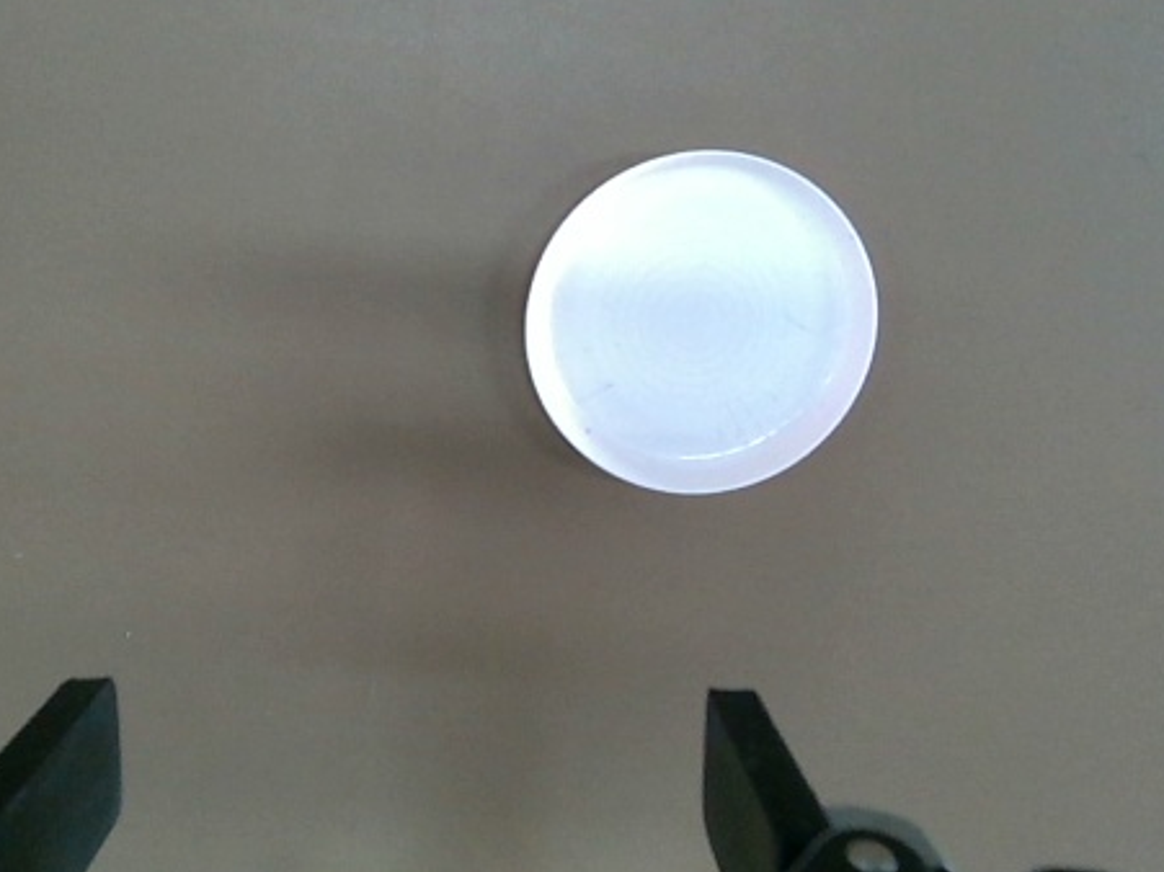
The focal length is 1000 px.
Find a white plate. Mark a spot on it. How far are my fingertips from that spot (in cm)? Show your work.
Where the fingertips would meet: pixel (420, 710), depth ≈ 16.4 cm
White plate: pixel (700, 305), depth ≈ 53.6 cm
Ahead = object depth - fingertip depth = 53.6 - 16.4 = 37.2 cm
Right of the fingertips ≈ 12.5 cm
Down from the fingertips ≈ -8.2 cm
Total distance = sqrt(ahead^2 + right^2 + down^2) = sqrt(37.2^2 + 12.5^2 + (-8.2)^2) = 40.1 cm
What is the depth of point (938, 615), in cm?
57.8
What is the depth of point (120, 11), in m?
0.509
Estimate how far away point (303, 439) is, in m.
0.557
